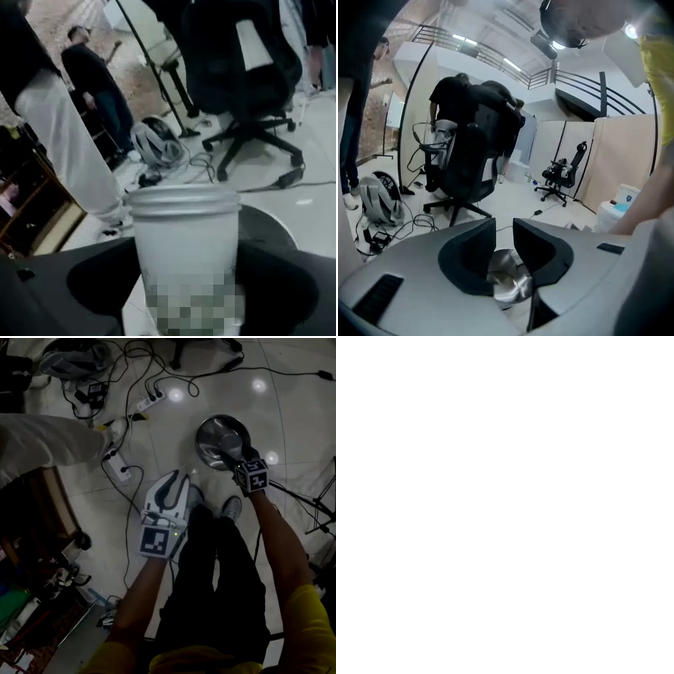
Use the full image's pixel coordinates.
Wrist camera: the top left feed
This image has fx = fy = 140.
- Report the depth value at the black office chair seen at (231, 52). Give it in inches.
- Around 12.3 in
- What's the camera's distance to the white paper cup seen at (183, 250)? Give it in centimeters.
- Around 5.7 cm
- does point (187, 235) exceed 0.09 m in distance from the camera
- No
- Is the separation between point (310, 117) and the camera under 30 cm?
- No
